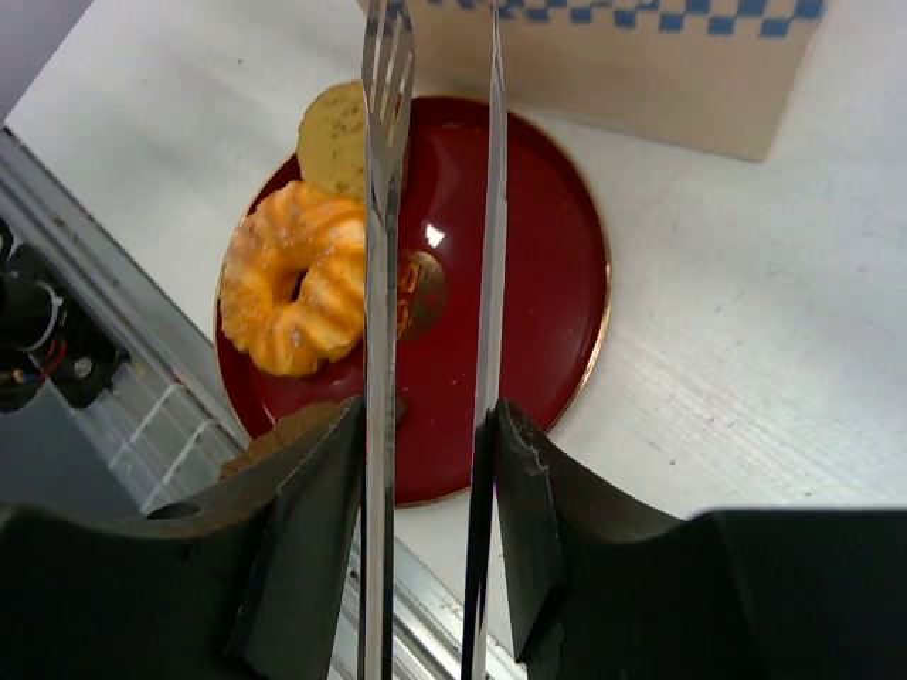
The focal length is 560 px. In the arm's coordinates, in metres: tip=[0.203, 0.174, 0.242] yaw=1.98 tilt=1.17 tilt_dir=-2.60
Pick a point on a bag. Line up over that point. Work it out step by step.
Bag: at (697, 74)
Where the gripper would land: (554, 460)
Offset right in the image ≈ 0.100 m
Offset up in the image ≈ 0.202 m
Image right, in the arm's axes = (cos(yaw), sin(yaw)) = (cos(1.98), sin(1.98)) = (-0.398, 0.917)
Image up, in the arm's axes = (-sin(yaw), cos(yaw)) = (-0.917, -0.398)
Move = offset right · image right + offset up · image up = 0.100 · (-0.398, 0.917) + 0.202 · (-0.917, -0.398) = (-0.225, 0.011) m
Goal = tip + move = (0.203, 0.174) + (-0.225, 0.011) = (-0.022, 0.185) m
Length of the move = √((-0.225)² + 0.011²) = 0.225 m
Already lined up (within 0.02 m)? 0.225 ≥ 0.02, so no
